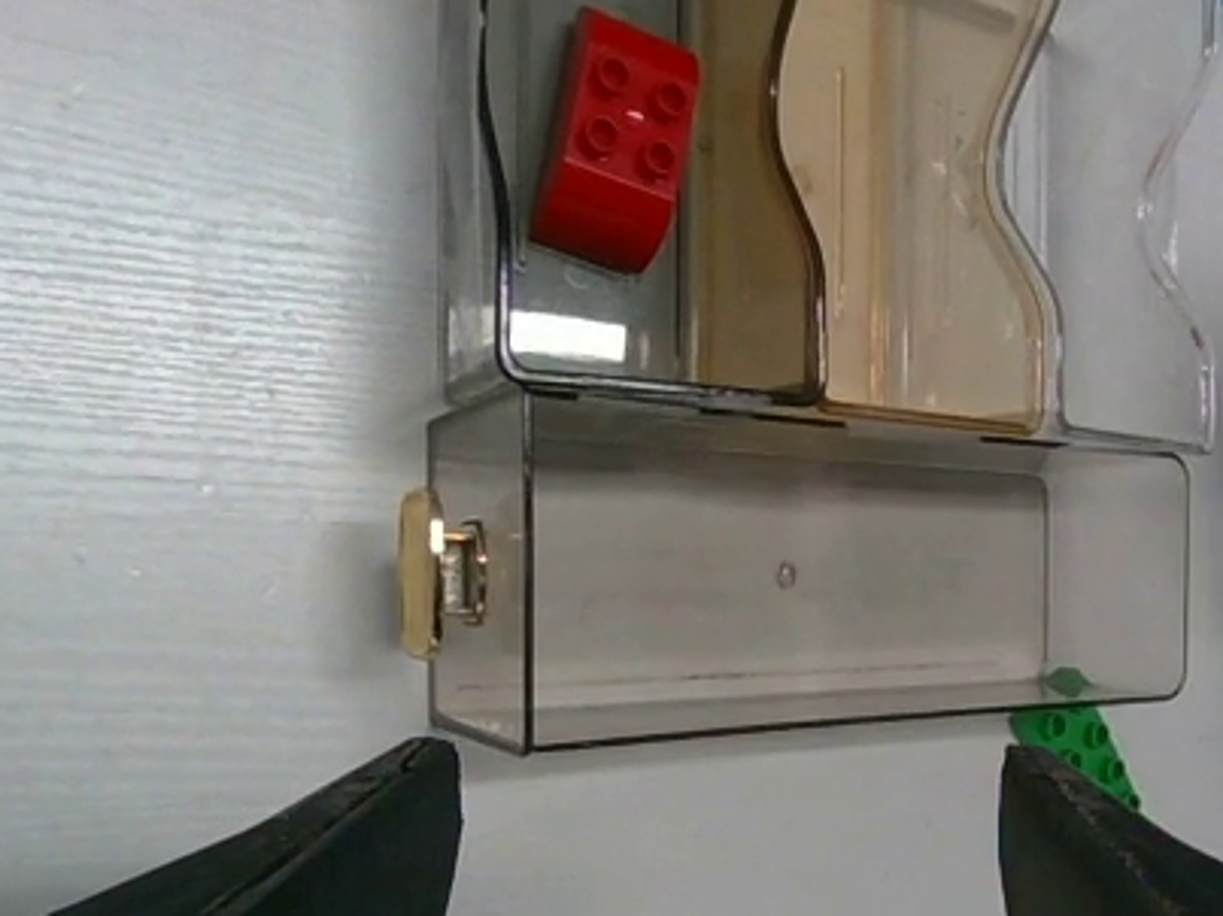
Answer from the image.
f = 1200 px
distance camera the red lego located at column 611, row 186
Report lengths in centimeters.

30.2

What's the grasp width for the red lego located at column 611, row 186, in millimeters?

33

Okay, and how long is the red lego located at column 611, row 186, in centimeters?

6.0

